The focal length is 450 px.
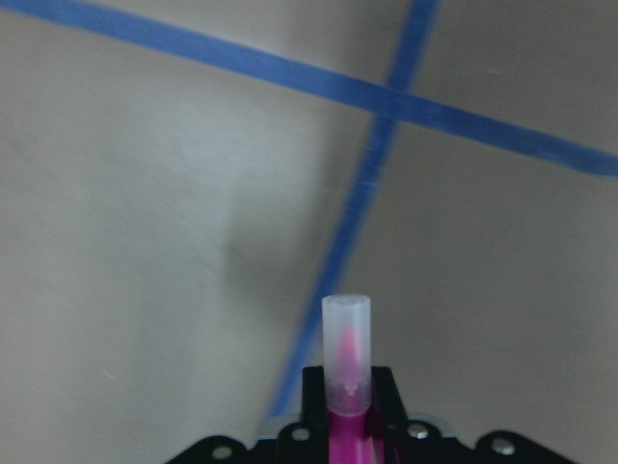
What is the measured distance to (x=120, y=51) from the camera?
0.587 ft

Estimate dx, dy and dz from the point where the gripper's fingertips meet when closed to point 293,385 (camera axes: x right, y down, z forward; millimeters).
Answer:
(-22, 19, 65)

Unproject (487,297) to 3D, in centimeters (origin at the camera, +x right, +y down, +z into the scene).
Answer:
(8.3, 3.1, 21.2)

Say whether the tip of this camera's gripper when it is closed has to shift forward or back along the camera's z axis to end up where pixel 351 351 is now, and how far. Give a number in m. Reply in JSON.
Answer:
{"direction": "back", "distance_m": 0.022}

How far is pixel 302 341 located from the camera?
21.8 cm

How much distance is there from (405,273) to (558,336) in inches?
3.36

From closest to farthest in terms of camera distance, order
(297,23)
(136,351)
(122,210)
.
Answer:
(297,23)
(122,210)
(136,351)

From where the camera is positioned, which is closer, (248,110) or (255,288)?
(248,110)

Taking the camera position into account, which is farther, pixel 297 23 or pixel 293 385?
pixel 293 385

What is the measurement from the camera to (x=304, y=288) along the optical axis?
21.0 centimetres

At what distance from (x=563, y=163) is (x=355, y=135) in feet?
0.30

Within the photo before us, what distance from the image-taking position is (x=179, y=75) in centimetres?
18.2

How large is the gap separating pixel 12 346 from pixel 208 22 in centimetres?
17.9

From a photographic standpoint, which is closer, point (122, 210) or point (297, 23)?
point (297, 23)

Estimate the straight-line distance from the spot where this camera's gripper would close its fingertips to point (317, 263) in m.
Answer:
0.06

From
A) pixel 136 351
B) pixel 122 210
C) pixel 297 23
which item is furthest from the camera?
pixel 136 351

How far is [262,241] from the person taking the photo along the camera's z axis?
203 mm

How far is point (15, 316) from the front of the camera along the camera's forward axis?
8.36 inches

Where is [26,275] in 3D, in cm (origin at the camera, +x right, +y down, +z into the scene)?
(-13.3, 2.0, 20.6)

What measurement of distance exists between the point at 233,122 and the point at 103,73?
0.06 metres

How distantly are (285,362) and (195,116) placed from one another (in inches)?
4.87

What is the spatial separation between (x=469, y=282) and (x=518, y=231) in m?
0.03

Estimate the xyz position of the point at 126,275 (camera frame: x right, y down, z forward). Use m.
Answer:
(-0.086, 0.020, 0.207)

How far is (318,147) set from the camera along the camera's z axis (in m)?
0.19

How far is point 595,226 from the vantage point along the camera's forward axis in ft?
0.66

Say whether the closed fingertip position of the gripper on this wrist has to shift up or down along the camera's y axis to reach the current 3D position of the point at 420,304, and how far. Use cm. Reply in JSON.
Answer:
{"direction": "up", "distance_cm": 2.4}

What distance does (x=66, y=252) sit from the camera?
20.3cm
